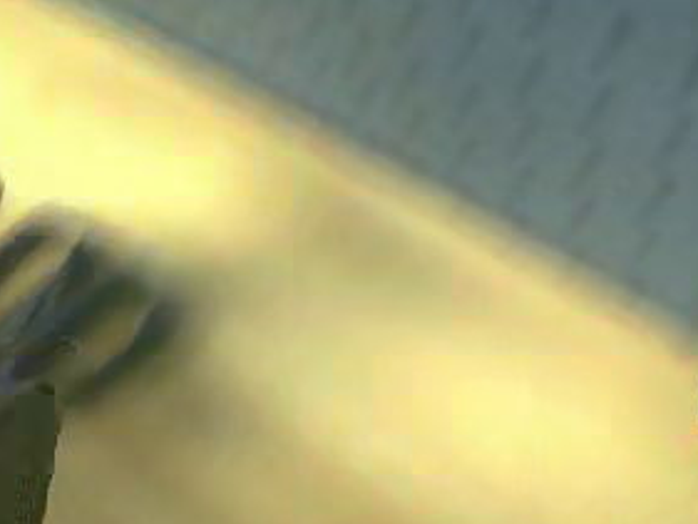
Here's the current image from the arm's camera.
What's the depth of the spot at pixel (666,338) in this frame, in centimetres?
Answer: About 33.8 centimeters
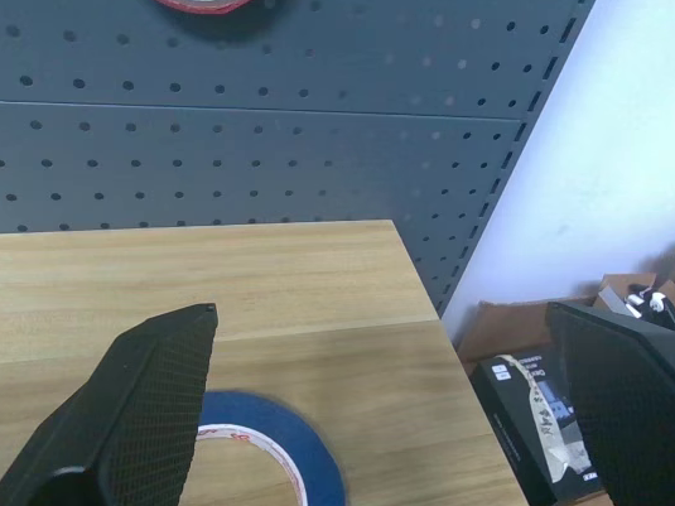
What's the depth of the spot at pixel (363,111) in this frame, in centimetres?
Answer: About 33.0 centimeters
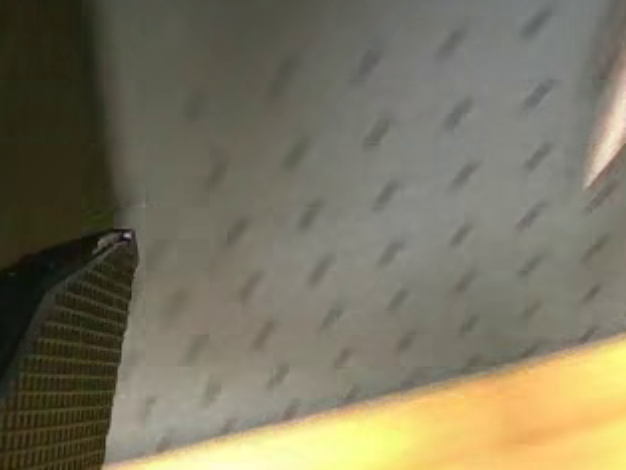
What's the depth of the spot at pixel (397,2) in this frame, in centimetres?
Answer: About 18.0 centimeters
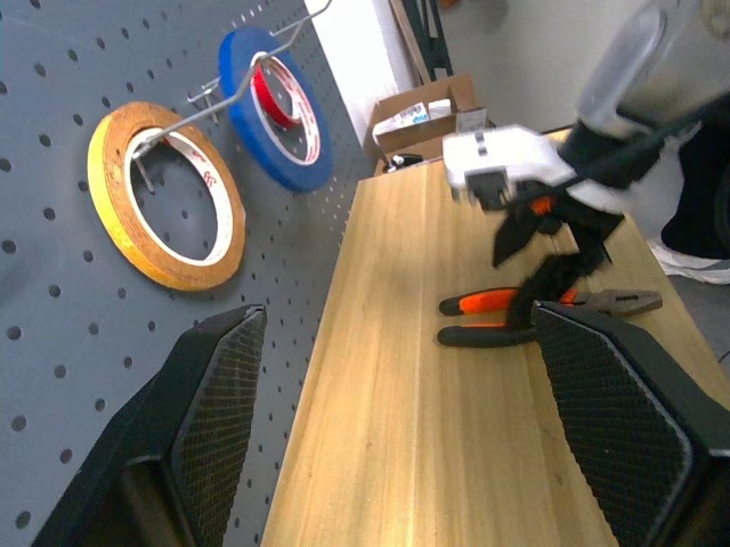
What's the depth of the spot at pixel (544,345) in this frame, in centimetres?
Answer: About 10.2 centimeters
